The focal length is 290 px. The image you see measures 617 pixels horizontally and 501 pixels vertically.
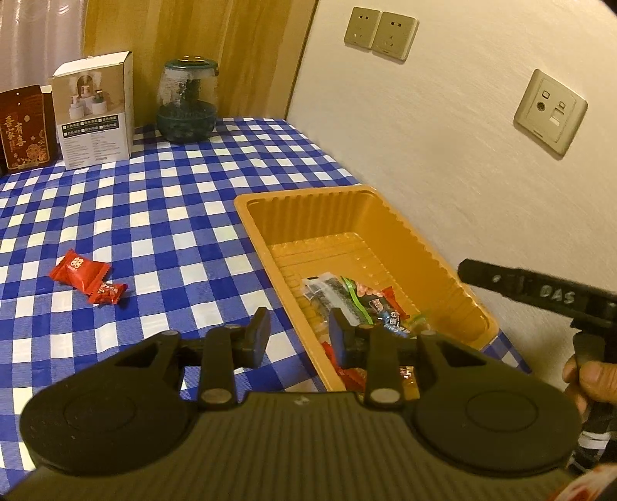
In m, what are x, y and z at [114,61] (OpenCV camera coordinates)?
(-0.296, -0.292, 0.319)

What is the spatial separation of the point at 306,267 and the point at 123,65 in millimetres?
419

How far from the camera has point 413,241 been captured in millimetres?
349

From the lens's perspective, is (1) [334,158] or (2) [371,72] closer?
(2) [371,72]

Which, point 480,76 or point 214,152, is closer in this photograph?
point 480,76

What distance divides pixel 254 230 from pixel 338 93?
421mm

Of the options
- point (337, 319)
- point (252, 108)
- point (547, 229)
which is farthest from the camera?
point (252, 108)

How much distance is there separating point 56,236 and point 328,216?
38.3cm

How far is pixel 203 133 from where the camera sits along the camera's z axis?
0.517m

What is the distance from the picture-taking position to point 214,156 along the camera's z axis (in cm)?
50.1

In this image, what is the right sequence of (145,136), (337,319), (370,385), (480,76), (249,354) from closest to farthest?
(370,385) → (249,354) → (337,319) → (480,76) → (145,136)

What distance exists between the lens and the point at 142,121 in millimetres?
524

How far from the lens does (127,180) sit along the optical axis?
39.6cm

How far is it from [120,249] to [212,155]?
26.7 centimetres

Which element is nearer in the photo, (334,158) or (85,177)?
(85,177)

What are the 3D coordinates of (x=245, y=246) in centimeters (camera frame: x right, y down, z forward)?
(-6.9, 0.4, 35.7)

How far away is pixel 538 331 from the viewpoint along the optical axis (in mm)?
289

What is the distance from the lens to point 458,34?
0.296 meters

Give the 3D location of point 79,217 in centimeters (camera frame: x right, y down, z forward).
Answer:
(-31.2, -3.7, 32.0)

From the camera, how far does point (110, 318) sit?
238 mm

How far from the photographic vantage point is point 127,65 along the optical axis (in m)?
0.349

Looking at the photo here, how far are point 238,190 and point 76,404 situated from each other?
16.40 inches

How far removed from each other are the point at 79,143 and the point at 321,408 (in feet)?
1.761
